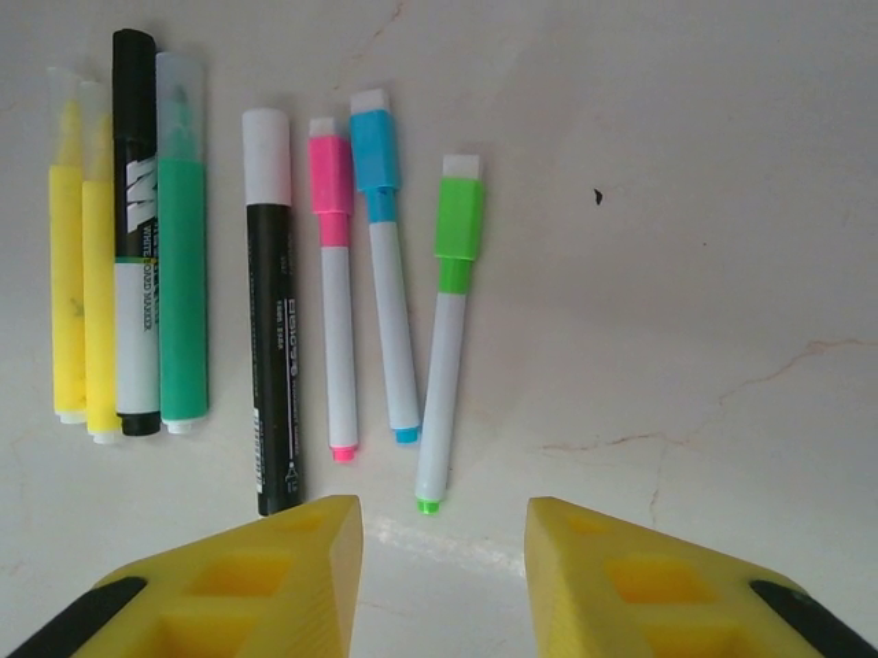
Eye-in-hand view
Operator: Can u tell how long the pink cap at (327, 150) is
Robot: Approximately 4.0 cm
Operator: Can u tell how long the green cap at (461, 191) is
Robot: Approximately 4.2 cm
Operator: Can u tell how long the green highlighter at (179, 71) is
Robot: Approximately 13.5 cm
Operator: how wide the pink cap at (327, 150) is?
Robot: Approximately 1.3 cm
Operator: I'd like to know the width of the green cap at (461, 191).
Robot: Approximately 1.3 cm
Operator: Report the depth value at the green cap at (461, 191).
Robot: Approximately 16.3 cm
